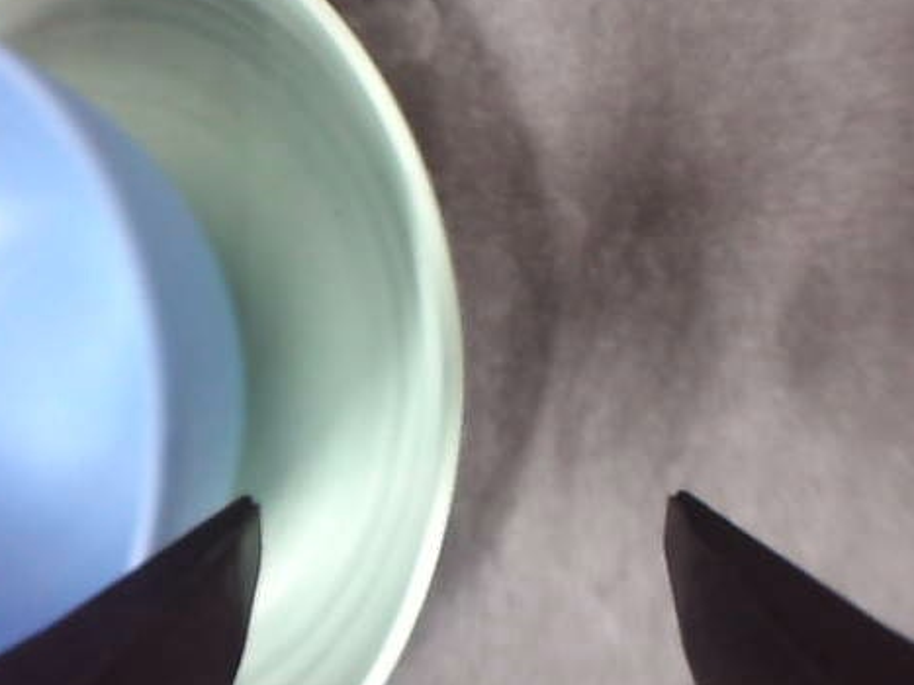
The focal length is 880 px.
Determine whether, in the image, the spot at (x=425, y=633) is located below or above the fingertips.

below

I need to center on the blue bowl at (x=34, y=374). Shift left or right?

left

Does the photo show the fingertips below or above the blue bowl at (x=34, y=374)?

below

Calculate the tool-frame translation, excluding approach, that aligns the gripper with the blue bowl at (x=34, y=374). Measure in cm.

10.4cm left, 2.0cm down

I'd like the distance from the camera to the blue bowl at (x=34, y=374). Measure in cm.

21.6cm

